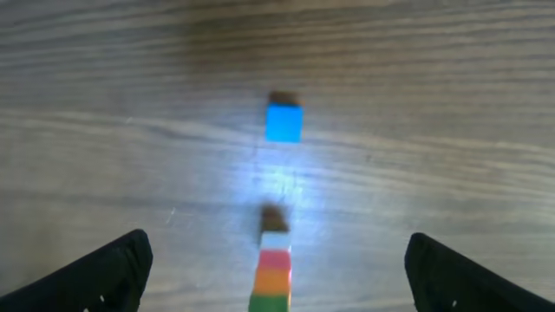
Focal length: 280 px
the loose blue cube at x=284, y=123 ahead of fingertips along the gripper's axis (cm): 13.1
